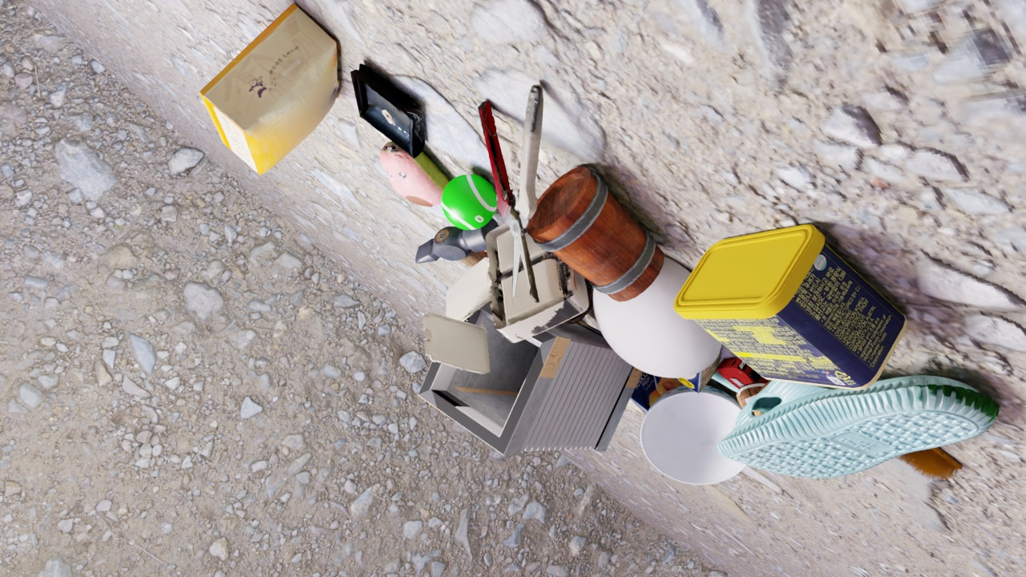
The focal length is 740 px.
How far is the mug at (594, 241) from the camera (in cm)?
69.4
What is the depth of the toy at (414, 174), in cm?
94.2
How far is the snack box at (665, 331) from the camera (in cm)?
85.0
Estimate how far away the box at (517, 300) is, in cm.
77.7
